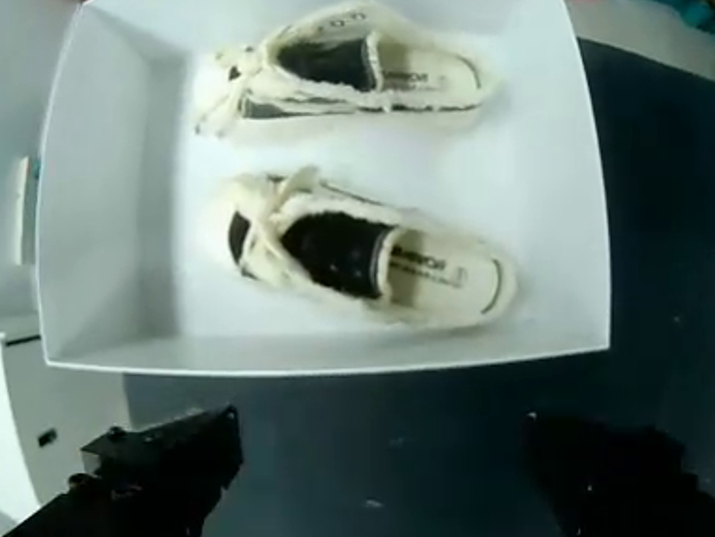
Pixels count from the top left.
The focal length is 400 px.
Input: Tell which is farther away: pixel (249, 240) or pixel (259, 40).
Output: pixel (259, 40)
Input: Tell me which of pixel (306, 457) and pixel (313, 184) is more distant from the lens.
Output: pixel (306, 457)
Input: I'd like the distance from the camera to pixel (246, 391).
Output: 13.7 inches
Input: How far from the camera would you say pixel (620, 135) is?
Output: 13.2 inches
